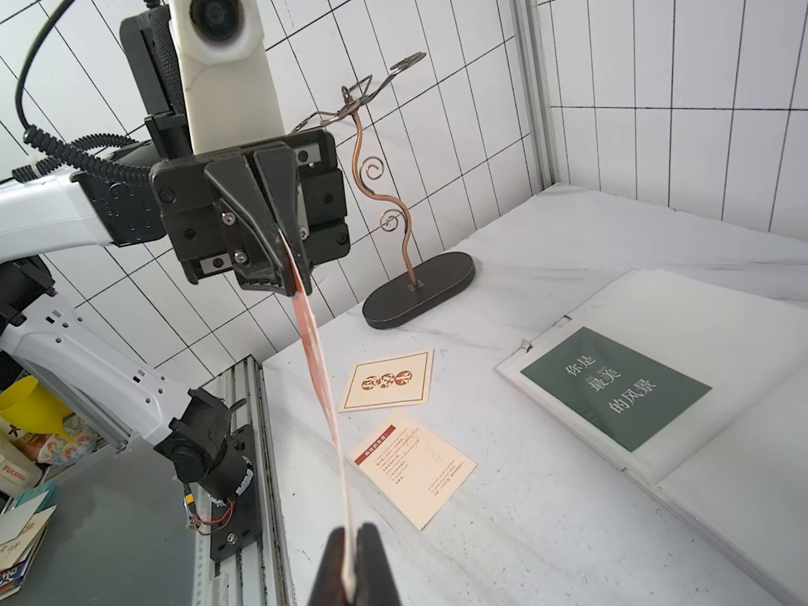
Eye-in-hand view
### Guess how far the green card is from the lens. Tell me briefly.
In this image, the depth of the green card is roughly 41.8 centimeters.

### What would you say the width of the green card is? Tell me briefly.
The span of the green card from edge to edge is 13.9 centimeters.

